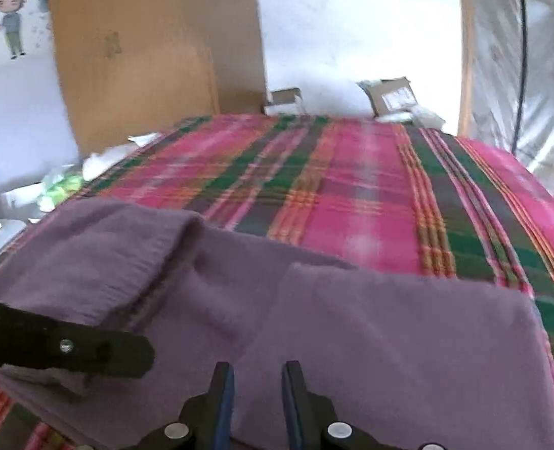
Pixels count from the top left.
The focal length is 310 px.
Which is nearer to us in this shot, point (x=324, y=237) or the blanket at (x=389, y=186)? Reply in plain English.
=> Measured from the camera, the closer of point (x=324, y=237) and the blanket at (x=389, y=186) is point (x=324, y=237).
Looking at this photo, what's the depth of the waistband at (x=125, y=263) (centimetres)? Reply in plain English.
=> The distance from the camera to the waistband at (x=125, y=263) is 20.0 cm.
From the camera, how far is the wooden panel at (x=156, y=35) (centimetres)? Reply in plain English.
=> The distance between the lens and the wooden panel at (x=156, y=35) is 94.7 cm.
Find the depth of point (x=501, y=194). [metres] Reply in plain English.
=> The z-distance from the camera to point (x=501, y=194) is 0.353 m.
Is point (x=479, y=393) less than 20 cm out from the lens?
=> yes
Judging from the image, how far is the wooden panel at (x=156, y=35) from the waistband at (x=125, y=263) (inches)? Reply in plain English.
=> The straight-line distance between the wooden panel at (x=156, y=35) and the waistband at (x=125, y=263) is 43.8 in.
